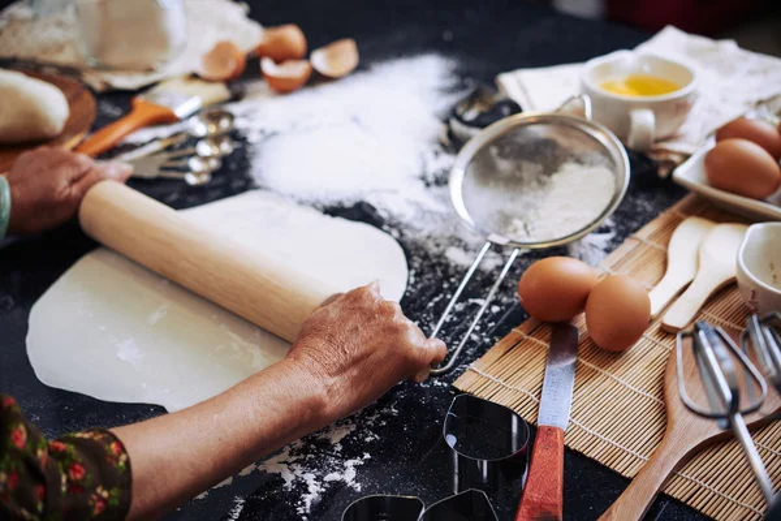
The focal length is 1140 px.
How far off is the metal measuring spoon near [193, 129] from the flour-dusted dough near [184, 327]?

0.337 m

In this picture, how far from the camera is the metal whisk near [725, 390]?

0.786 m

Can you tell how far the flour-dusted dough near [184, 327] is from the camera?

1.010 m

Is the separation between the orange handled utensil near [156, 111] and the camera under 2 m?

yes

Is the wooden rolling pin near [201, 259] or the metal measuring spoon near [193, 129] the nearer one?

the wooden rolling pin

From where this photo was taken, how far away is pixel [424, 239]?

1.095 m

